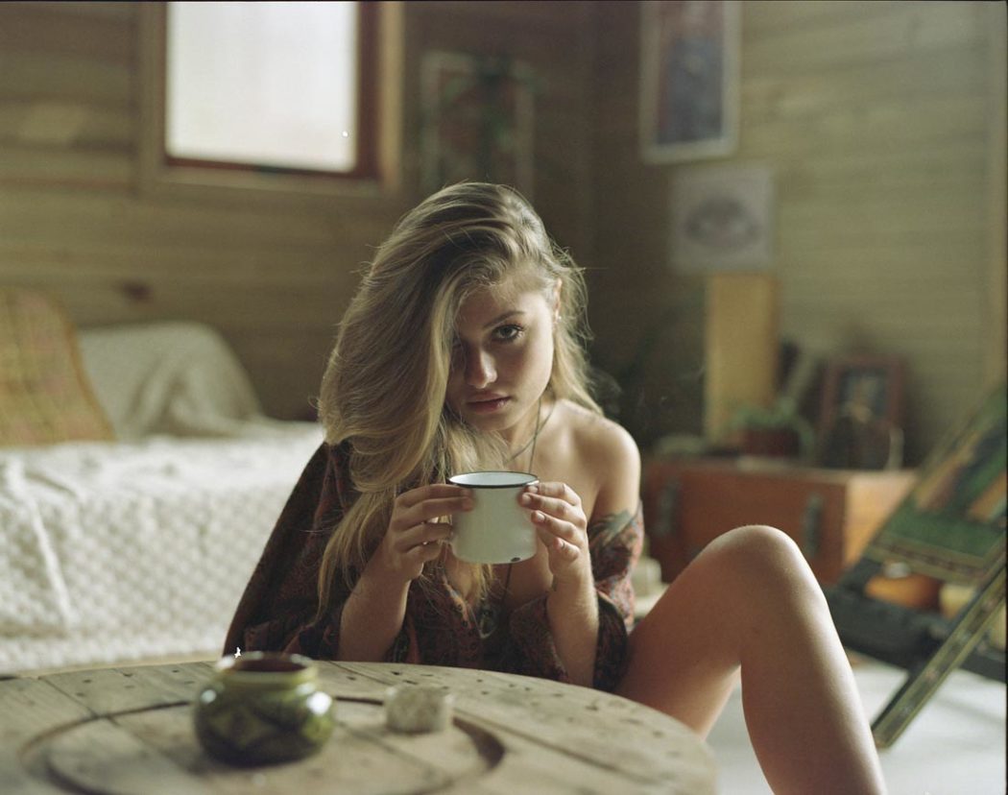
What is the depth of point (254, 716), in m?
0.925
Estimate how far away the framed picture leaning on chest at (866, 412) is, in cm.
372.9
